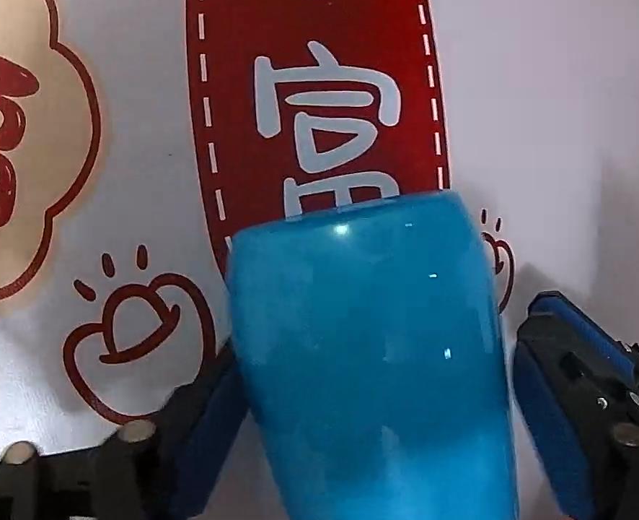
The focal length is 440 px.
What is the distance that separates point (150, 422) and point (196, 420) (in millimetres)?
10

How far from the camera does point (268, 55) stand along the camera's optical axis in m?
0.128

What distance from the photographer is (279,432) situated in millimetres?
101

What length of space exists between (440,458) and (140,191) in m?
0.101

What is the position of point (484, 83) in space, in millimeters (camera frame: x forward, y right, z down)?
(173, 71, -77)

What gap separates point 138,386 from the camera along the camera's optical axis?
11.6cm

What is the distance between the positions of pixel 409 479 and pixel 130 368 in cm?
7.9

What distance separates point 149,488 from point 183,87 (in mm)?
102

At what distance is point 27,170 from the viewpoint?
98 millimetres

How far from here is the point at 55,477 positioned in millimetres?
72

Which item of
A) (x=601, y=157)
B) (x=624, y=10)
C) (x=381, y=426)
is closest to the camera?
(x=381, y=426)

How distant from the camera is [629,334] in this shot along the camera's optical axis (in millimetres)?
262

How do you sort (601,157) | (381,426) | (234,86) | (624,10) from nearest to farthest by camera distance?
(381,426), (234,86), (601,157), (624,10)

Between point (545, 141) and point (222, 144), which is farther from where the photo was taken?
point (545, 141)

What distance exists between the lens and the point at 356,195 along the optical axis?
5.73 inches

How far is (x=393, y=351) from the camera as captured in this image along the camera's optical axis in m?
0.090

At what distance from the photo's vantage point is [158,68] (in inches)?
4.43

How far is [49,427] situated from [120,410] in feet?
0.076

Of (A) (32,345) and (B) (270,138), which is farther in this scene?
(B) (270,138)

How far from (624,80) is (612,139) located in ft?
0.202

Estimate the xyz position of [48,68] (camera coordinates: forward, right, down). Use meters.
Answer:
(0.097, -0.077, -0.050)

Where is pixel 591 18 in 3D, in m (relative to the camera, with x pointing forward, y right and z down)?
(0.225, 0.180, -0.163)

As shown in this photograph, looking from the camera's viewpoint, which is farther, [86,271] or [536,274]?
[536,274]
